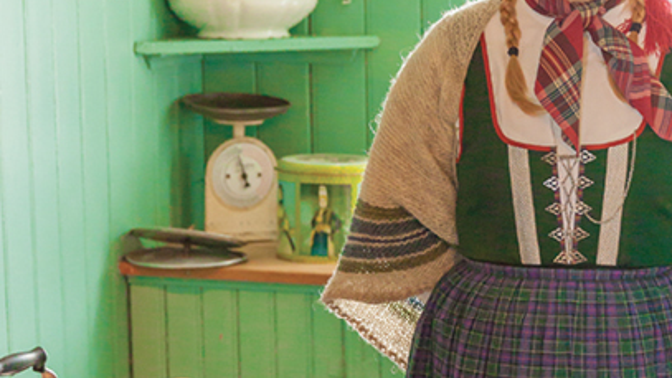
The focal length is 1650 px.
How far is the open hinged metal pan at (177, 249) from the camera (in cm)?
335.2
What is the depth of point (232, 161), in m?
3.484
